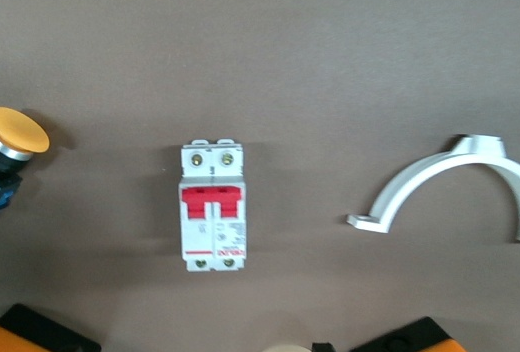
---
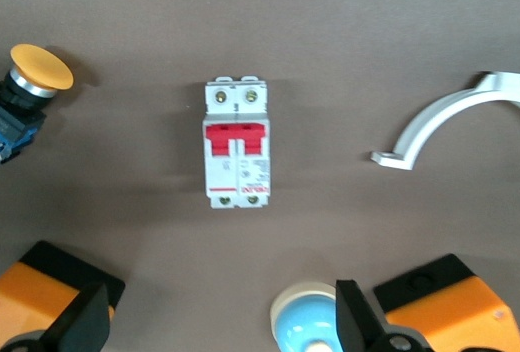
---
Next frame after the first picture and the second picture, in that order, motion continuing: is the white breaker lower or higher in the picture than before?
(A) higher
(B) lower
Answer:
A
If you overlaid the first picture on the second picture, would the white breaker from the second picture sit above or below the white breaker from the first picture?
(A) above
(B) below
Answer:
A
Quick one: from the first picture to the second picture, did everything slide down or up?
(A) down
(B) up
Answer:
B
